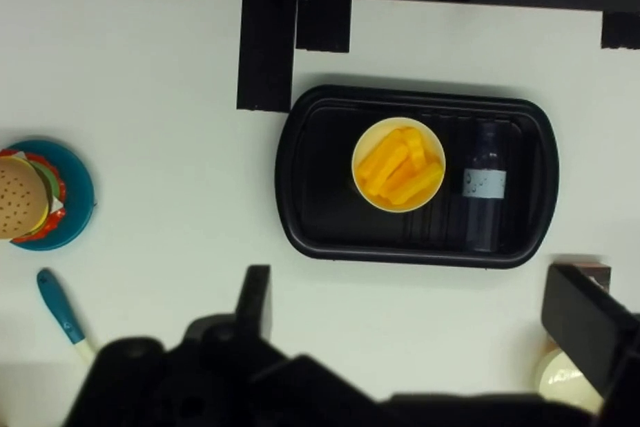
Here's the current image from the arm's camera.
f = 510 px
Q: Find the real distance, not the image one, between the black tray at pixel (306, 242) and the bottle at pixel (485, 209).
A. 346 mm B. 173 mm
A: B
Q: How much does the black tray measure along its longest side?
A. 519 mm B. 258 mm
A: B
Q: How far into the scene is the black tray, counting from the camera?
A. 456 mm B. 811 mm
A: A
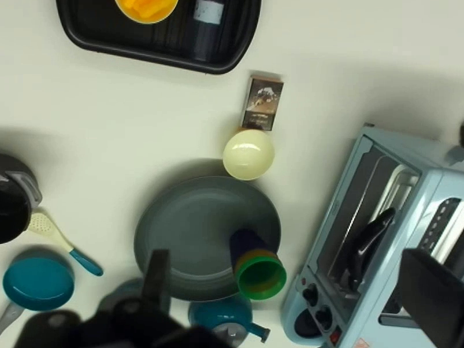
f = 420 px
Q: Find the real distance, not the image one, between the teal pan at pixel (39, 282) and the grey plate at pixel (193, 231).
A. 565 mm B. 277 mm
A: B
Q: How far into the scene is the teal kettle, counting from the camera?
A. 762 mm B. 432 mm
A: A
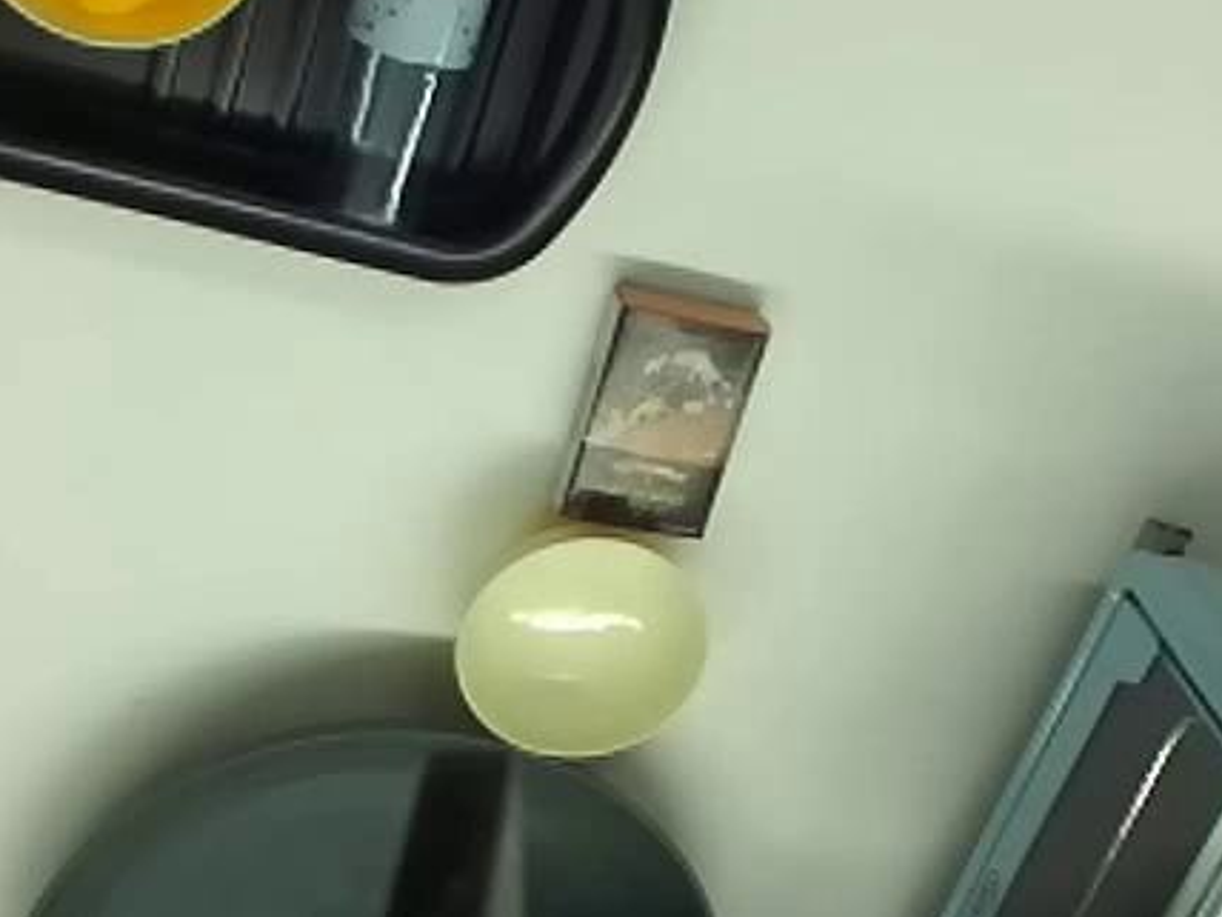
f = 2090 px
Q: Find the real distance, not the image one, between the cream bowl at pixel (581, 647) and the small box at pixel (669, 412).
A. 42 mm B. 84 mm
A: B
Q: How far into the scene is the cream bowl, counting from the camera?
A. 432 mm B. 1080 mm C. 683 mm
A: C
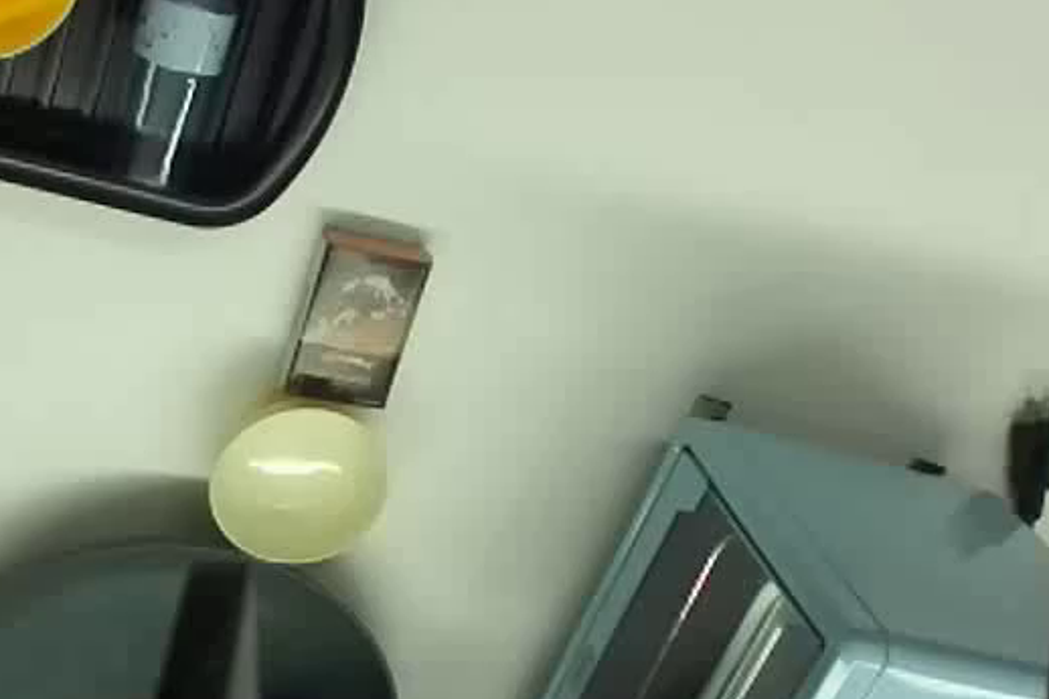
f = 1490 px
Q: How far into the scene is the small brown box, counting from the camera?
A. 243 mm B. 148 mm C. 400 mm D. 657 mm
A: D
